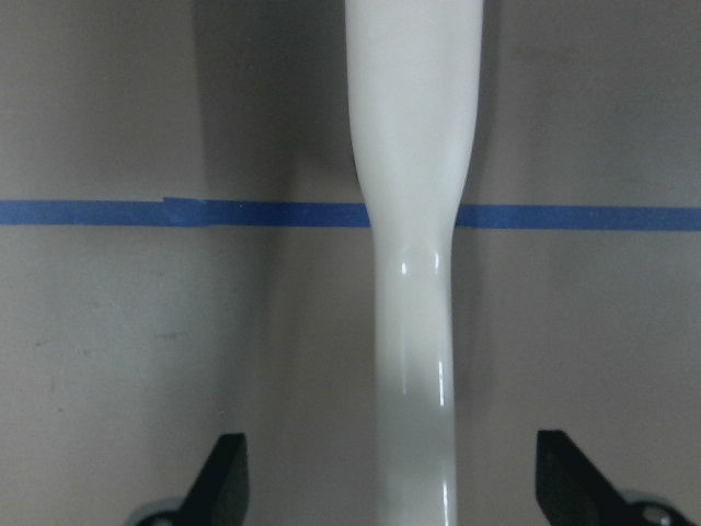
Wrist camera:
> How far is the surface at <588, 166> from the surface at <604, 353>?
Around 3.3 inches.
> Check whether the distance from the camera to the surface at <643, 100> exceeds 5 inches. Answer yes or no.
yes
> Is a white brush handle visible? Answer yes or no.
yes
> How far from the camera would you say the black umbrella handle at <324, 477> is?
No black umbrella handle in view, so I can't say.
